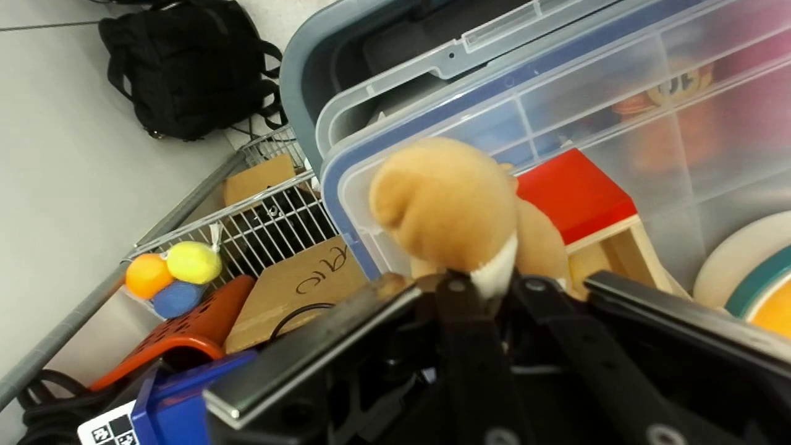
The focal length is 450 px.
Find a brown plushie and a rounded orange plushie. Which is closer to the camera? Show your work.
Brown plushie: at (448, 209), depth ≈ 14.4 cm
Rounded orange plushie: at (149, 277), depth ≈ 70.6 cm
Comparison: 14.4 < 70.6
Closer to the camera: brown plushie
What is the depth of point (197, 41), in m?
0.987
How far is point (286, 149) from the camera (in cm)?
137.6
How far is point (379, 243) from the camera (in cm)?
33.5
